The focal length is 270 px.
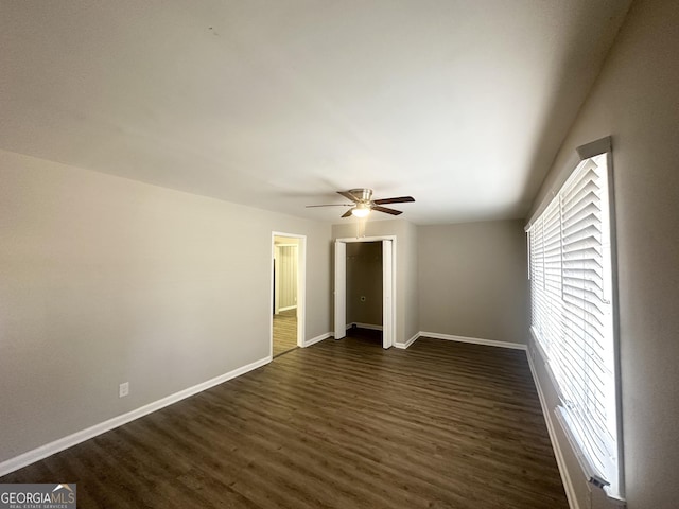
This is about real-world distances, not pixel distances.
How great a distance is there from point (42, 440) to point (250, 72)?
10.4 ft

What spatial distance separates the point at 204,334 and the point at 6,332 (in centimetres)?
164

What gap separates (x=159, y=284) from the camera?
2.95m

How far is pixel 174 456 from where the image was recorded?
7.20 ft

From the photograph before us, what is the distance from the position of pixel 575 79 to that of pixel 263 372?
424 centimetres

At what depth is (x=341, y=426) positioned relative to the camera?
2.61 meters

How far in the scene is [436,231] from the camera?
18.7 ft

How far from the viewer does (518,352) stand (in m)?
4.77

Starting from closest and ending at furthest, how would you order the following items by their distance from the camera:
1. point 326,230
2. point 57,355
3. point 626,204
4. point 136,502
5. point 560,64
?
point 626,204 < point 560,64 < point 136,502 < point 57,355 < point 326,230

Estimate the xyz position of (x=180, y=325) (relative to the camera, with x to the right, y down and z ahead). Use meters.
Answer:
(-1.84, 0.82, 3.15)

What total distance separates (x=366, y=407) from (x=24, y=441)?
286 cm

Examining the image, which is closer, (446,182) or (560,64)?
(560,64)

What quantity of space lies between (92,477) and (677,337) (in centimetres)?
327

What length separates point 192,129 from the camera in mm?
1695

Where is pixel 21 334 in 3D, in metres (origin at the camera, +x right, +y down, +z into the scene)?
(-2.44, 0.61, 2.09)

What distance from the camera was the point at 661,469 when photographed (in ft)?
2.46

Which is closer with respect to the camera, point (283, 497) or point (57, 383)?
point (283, 497)

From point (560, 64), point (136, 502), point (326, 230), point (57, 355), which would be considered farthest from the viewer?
point (326, 230)

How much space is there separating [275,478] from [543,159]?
3201mm

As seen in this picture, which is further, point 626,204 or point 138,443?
point 138,443

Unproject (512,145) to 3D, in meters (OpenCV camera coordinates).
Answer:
(1.23, -0.77, 1.93)

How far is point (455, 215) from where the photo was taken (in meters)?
4.68

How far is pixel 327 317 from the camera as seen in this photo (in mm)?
5664
